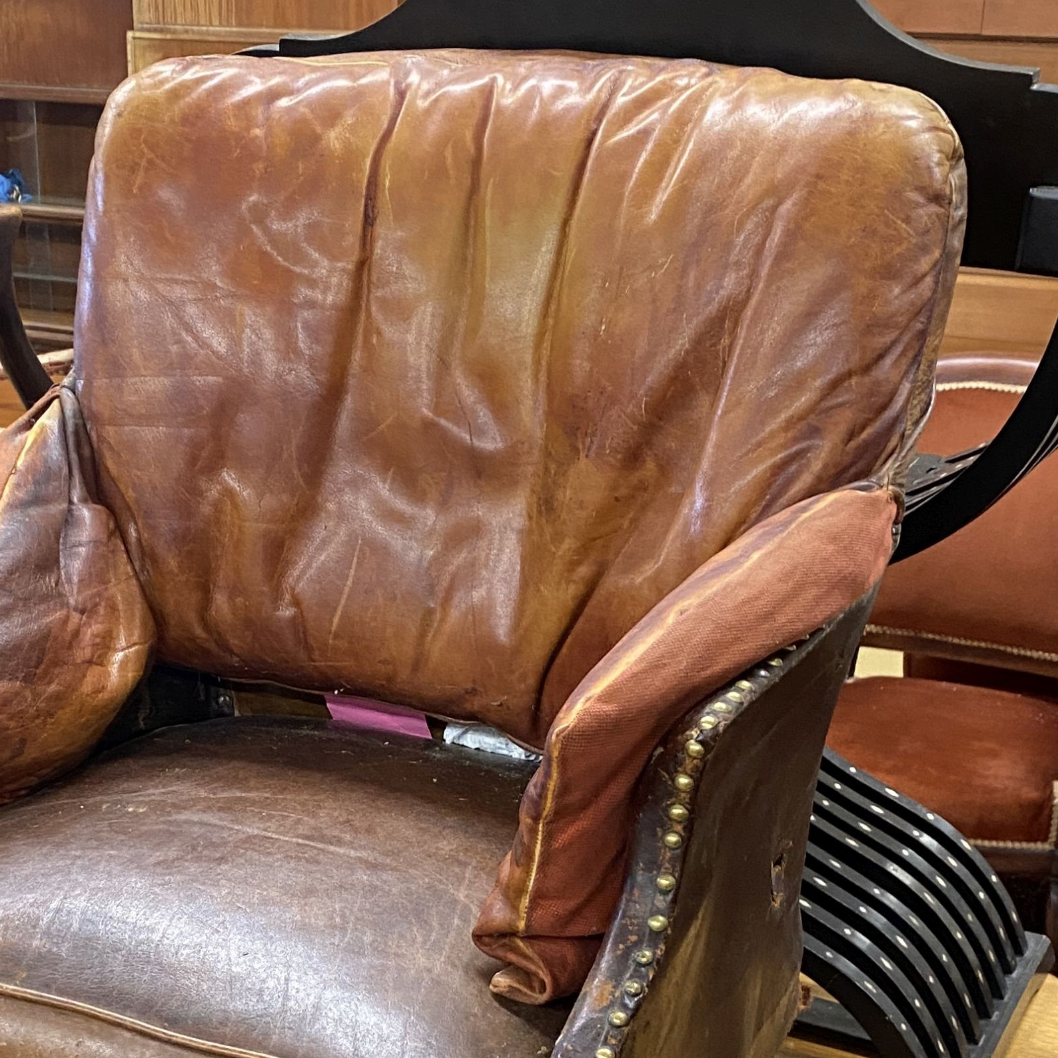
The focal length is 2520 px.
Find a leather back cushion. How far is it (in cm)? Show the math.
Location: (486, 349)
Edge pixels: (94, 437), (957, 245)
Span in the image = sqrt((957 - 94)^2 + (437 - 245)^2) = 884 px
Physical span: about 60.5 cm
Distance from the camera = focal length * physical span / span in the image = 2520 * 60.5 / 884 = 172.5 cm
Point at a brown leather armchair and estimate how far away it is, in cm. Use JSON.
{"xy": [352, 906], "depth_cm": 149.6}
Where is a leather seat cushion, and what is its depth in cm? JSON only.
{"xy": [200, 1010], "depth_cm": 139.6}
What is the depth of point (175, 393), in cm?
179.0
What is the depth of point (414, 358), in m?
1.737
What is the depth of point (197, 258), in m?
1.790
